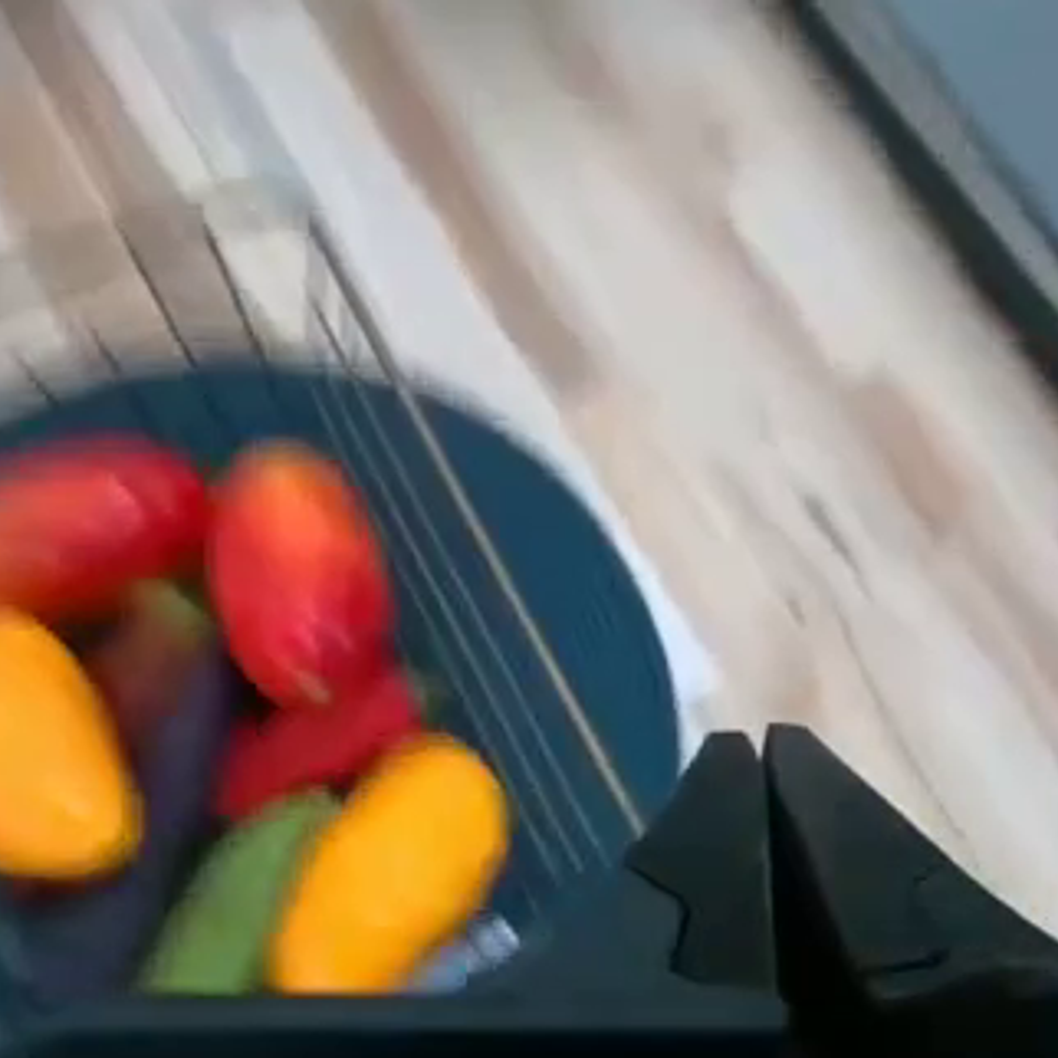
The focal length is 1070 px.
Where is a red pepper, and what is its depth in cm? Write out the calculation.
Location: (313, 744)
Endpoints: (222, 780), (421, 702)
Span in the image = sqrt((421 - 222)^2 + (780 - 702)^2) = 214 px
Real span ≈ 7.6 cm
Distance = focal length * real span / span in the image = 1070 * 7.6 / 214 = 38.0 cm
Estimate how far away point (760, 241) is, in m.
0.517
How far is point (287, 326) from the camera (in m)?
0.467
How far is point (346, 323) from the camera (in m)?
0.472
